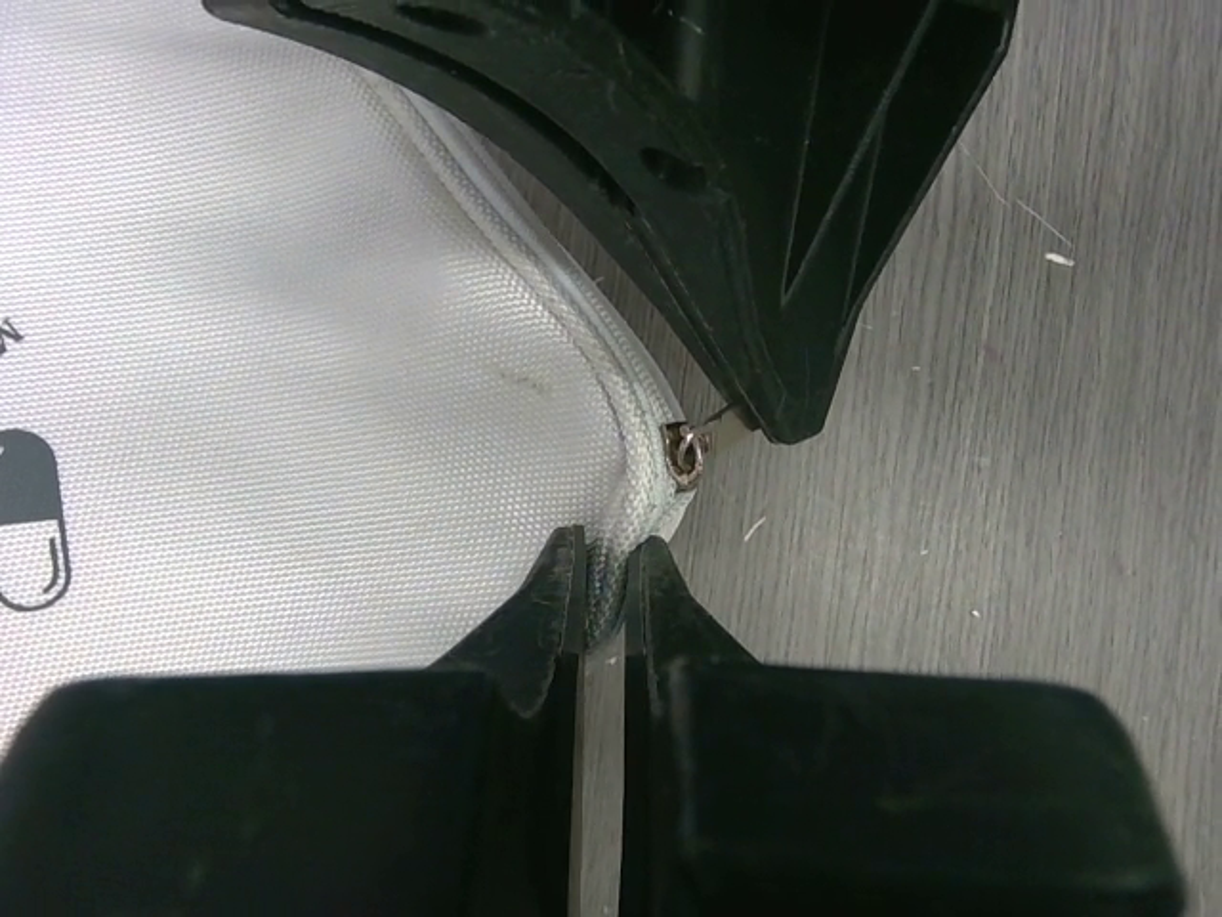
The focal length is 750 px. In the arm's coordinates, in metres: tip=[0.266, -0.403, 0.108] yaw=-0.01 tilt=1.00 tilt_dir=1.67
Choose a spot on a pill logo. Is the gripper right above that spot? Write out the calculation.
Pill logo: pixel (35, 572)
Going straight down, the gripper lands at: (647, 546)
Gap right in the picture ~ -0.147 m
Gap up in the picture ~ -0.008 m
Picture right, in the arm's axes = (cos(yaw), sin(yaw)) = (cos(-0.01), sin(-0.01)) = (1.000, -0.010)
Picture up, in the arm's axes = (-sin(yaw), cos(yaw)) = (0.010, 1.000)
Move = gap right * picture right + gap up * picture up = -0.147 * (1.000, -0.010) + (-0.008) * (0.010, 1.000) = (-0.147, -0.007) m
Target = tip + move = (0.266, -0.403) + (-0.147, -0.007) = (0.119, -0.410) m
Distance to move = sqrt((-0.147)**2 + (-0.007)**2) = 0.147 m
Lined up (within 0.02 m)? 0.147 >= 0.02, so no
